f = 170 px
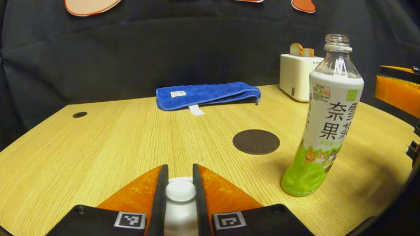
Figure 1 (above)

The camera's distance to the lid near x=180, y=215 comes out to 9.4 centimeters.
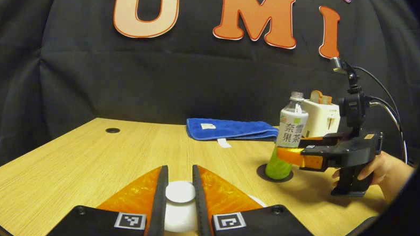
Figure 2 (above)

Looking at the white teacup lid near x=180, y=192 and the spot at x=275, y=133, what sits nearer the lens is the white teacup lid near x=180, y=192.
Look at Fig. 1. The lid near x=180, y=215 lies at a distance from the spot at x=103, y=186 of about 19.8 centimeters.
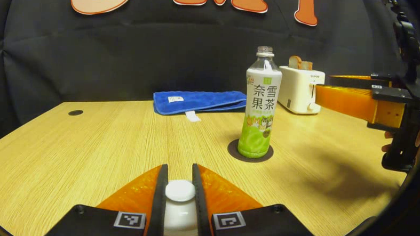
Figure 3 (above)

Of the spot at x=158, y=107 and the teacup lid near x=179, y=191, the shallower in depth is the teacup lid near x=179, y=191.
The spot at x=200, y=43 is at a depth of 55.6 centimeters.
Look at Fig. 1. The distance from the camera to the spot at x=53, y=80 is 45.5 centimeters.
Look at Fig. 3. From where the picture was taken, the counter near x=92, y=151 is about 28.9 centimeters away.
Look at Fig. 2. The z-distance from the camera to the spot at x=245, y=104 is 70.7 centimeters.
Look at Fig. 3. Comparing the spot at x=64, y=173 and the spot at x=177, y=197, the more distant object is the spot at x=64, y=173.
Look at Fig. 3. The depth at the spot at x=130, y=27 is 46.8 centimeters.
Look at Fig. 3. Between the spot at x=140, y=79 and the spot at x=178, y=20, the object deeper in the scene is the spot at x=140, y=79.
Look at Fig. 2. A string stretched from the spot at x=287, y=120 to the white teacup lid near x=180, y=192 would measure 28.0 centimeters.
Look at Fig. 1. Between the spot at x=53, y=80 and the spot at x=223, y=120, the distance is 67.9 centimeters.
